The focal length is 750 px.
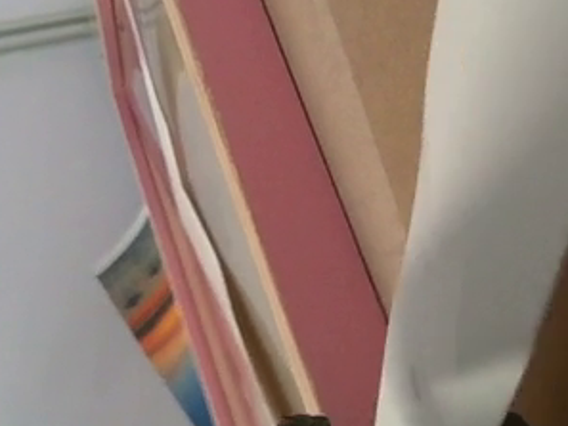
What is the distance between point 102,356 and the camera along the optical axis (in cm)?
91.0

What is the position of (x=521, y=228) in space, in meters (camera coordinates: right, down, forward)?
(0.023, 0.002, 0.071)

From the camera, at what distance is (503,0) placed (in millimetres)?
66

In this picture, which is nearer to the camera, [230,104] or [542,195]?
[542,195]

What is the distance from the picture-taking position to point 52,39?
96.2 centimetres

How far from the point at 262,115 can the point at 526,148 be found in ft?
0.367

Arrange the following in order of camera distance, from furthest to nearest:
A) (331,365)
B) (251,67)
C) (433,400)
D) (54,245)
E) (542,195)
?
(54,245) → (251,67) → (331,365) → (433,400) → (542,195)

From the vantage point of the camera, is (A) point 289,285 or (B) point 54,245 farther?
(B) point 54,245

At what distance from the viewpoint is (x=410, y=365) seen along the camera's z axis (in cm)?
10.0

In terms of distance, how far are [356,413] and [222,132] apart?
0.068 m

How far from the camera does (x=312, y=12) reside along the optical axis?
151 millimetres

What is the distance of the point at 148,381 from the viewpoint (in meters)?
0.913

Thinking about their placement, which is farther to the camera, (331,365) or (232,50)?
(232,50)

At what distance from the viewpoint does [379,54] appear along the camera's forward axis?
11.8 cm

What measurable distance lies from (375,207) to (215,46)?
6.0 centimetres

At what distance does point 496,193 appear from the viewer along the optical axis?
0.073 m

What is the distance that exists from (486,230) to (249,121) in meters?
0.103

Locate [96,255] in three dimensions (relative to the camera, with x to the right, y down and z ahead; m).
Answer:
(-0.218, 0.049, 0.931)

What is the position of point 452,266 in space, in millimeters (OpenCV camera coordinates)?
(19, 6, 85)

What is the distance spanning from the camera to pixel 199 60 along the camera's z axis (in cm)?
17.8

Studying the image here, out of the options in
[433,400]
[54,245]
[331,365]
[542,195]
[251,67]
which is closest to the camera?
[542,195]

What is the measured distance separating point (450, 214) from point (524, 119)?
0.77 inches

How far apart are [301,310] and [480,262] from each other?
0.276ft
